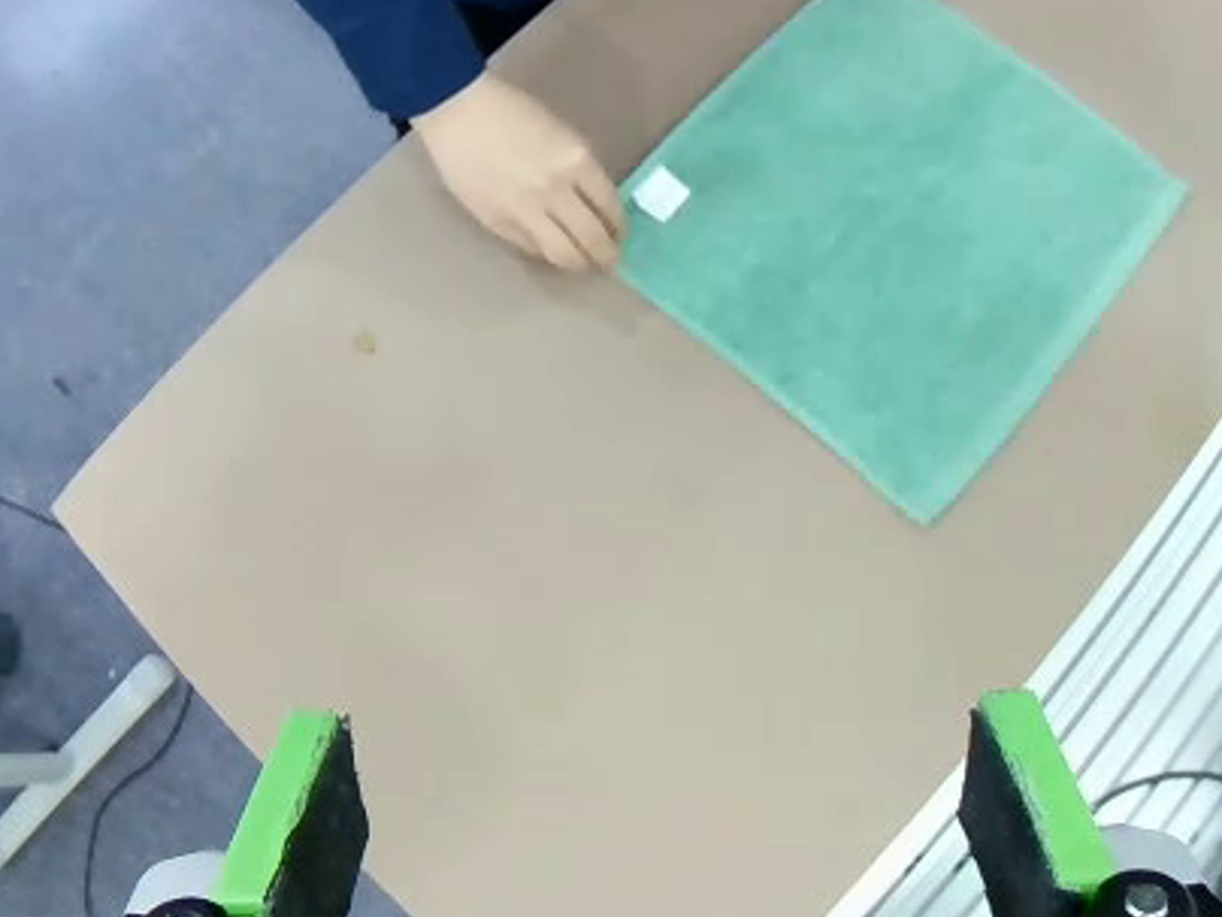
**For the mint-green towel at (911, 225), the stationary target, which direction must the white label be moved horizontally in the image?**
Right

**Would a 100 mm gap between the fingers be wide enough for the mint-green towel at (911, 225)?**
No

